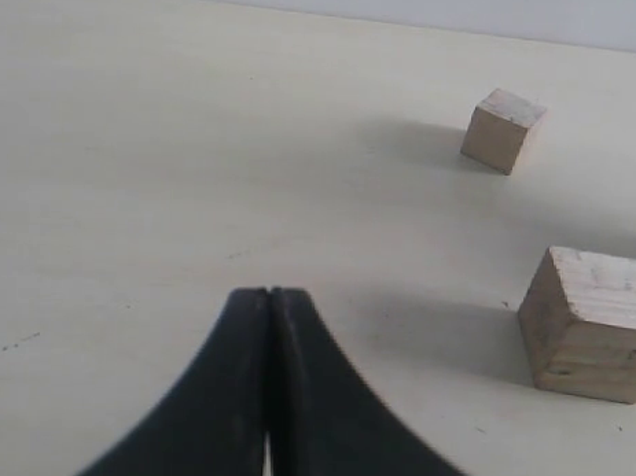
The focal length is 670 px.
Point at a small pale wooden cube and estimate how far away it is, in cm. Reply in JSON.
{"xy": [602, 332], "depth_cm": 30.4}
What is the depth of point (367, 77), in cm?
57.6
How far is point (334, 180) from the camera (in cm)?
45.1
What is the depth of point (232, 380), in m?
0.085
